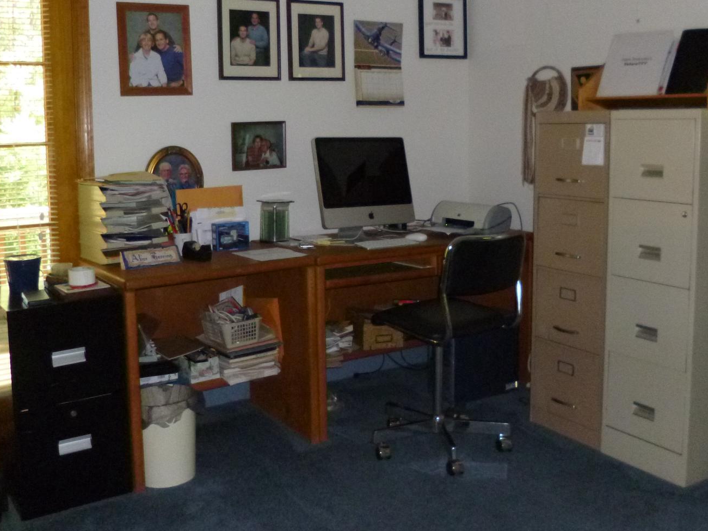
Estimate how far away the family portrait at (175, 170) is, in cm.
338.6
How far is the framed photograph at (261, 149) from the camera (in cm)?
359.2
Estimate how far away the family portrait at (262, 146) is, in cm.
359.2
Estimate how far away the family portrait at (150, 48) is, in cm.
324.8
